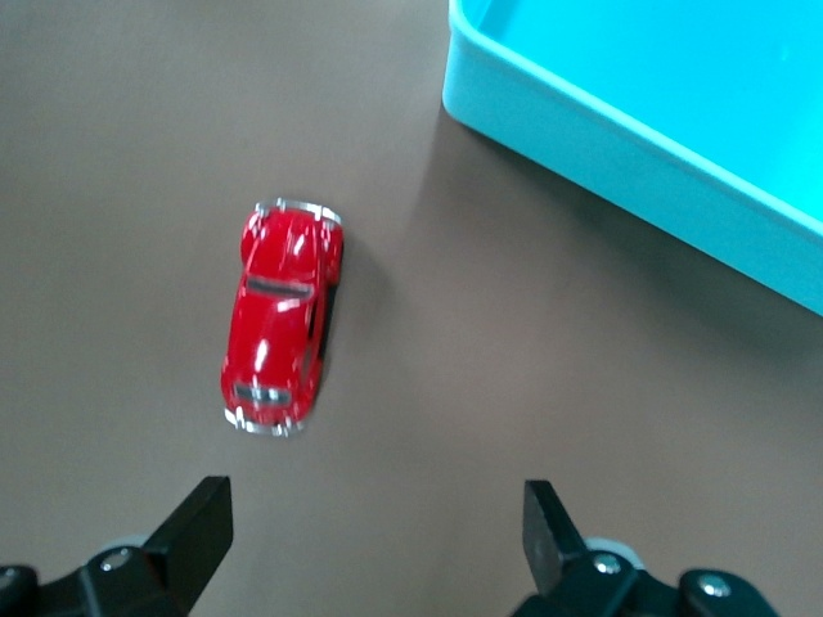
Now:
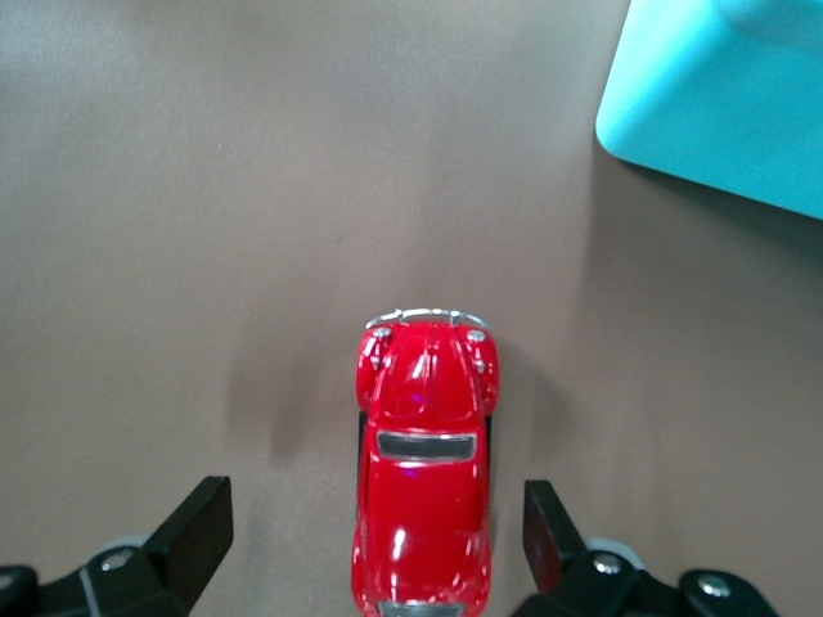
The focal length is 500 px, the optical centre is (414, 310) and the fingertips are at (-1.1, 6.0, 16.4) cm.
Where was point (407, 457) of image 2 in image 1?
[265, 293]
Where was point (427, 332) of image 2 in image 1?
[294, 216]
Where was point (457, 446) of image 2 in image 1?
[299, 291]
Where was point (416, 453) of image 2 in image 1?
[270, 291]
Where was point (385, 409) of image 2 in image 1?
[255, 262]
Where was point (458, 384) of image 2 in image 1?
[308, 253]
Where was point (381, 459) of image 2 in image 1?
[247, 294]
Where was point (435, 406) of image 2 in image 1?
[289, 264]
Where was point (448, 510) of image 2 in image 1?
[285, 332]
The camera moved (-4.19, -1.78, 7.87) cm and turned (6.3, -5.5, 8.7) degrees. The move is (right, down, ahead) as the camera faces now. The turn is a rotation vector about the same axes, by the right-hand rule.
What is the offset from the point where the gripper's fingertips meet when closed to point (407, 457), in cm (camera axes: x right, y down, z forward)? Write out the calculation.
Same point in image 1: (265, 293)
Lens distortion: small
Without the rotation = (265, 293) rotated by (-6.3, 5.5, -8.7) degrees = (319, 366)
Shift in y = 366 − 457 = -91 px
Pixels from centre = 366 − 310 = 56 px
Depth = (focal length × move down − pixels from centre × move ahead) ÷ shift = (500 × (-1.78) − 56 × 7.87) ÷ (-91) = (-890 − 440.72) ÷ (-91) = -1330.72 ÷ (-91) = 14.6 cm
Right of the camera = (x − centre x) × depth ÷ focal length = (407 − 414) × 14.6 ÷ 500 = -0.2 cm
Down from the camera = (y − centre y) × depth ÷ focal length = (457 − 310) × 14.6 ÷ 500 = 4.3 cm
From the fingertips = (right, down, depth) − fingertips = (-0.2, 4.3, 14.6) − (-1.1, 6.0, 16.4) = (0.9, -1.7, -1.8) cm
Is that point where the fingertips would close? no
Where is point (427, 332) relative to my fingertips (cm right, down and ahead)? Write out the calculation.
Same point in image 1: (294, 216)
Lens distortion: small
Without the rotation = (294, 216) rotated by (-6.3, 5.5, -8.7) degrees = (337, 288)
Shift in x = 337 − 427 = -90 px
Pixels from centre = 337 − 414 = -77 px
Depth = (focal length × move right − pixels from centre × move ahead) ÷ shift = (500 × (-4.19) − (-77) × 7.87) ÷ (-90) = (-2095 − (-605.99)) ÷ (-90) = -1489.01 ÷ (-90) = 16.5 cm
Right of the camera = (x − centre x) × depth ÷ focal length = (427 − 414) × 16.5 ÷ 500 = 0.4 cm
Down from the camera = (y − centre y) × depth ÷ focal length = (332 − 310) × 16.5 ÷ 500 = 0.7 cm
From the fingertips = (right, down, depth) − fingertips = (0.4, 0.7, 16.5) − (-1.1, 6.0, 16.4) = (1.5, -5.3, 0.1) cm
Is that point where the fingertips would close? no
